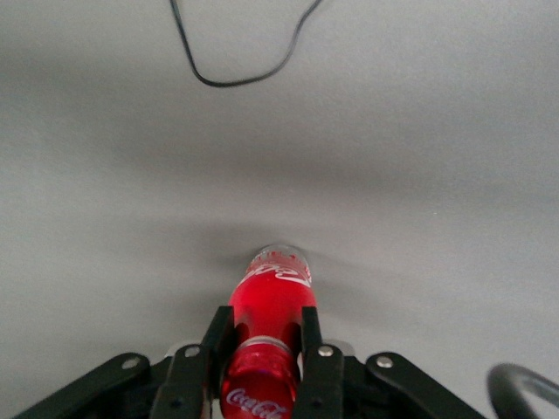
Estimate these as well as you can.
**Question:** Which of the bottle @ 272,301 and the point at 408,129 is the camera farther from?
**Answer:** the point at 408,129

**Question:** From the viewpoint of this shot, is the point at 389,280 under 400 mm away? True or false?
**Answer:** true

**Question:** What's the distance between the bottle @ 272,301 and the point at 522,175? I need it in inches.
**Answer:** around 9.7 in

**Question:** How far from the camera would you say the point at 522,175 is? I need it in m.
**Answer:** around 0.276 m

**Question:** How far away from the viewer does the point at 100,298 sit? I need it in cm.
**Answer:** around 29.6 cm

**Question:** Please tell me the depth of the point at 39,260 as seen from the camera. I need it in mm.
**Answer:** around 295 mm

